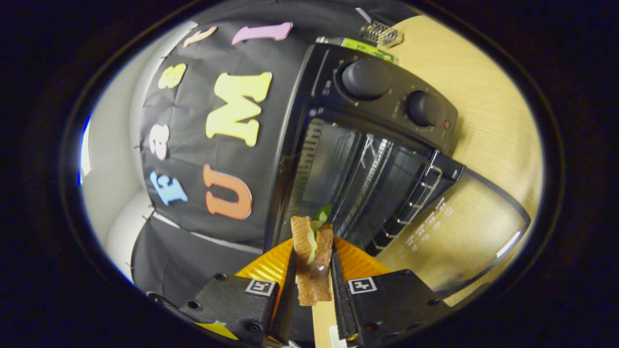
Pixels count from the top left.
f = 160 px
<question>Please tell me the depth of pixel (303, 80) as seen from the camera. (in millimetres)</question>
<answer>89</answer>
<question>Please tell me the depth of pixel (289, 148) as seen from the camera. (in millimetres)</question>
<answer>116</answer>
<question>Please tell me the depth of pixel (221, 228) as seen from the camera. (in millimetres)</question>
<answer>793</answer>
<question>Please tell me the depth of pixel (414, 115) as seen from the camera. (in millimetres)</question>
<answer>98</answer>
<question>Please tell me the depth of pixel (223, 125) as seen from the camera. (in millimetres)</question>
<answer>569</answer>
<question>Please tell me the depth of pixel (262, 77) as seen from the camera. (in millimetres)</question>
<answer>466</answer>
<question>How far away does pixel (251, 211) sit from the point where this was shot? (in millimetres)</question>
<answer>723</answer>
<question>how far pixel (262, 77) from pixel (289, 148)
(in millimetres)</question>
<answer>582</answer>
